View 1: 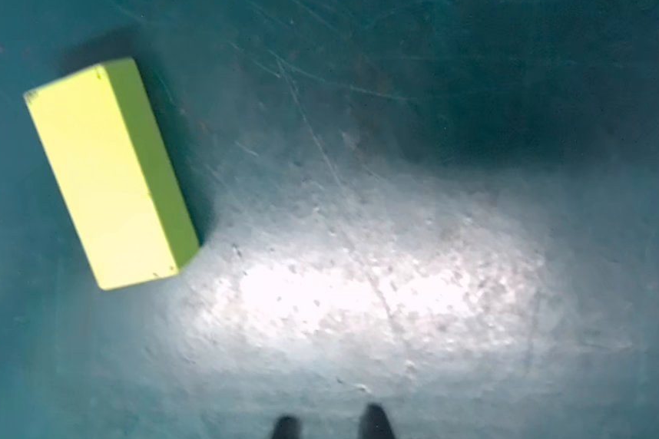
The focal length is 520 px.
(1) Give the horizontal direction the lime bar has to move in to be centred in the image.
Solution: right
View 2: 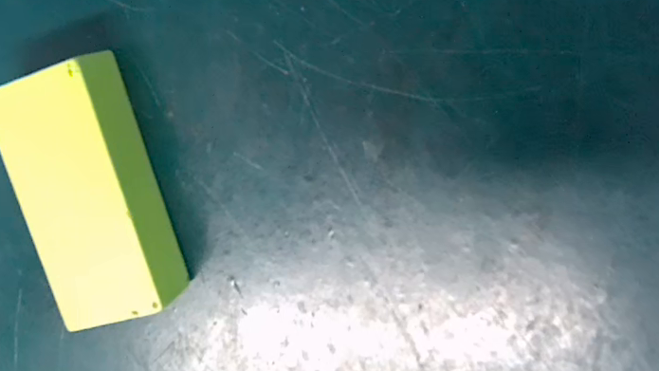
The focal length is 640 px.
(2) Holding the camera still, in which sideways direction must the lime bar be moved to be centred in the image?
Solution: right
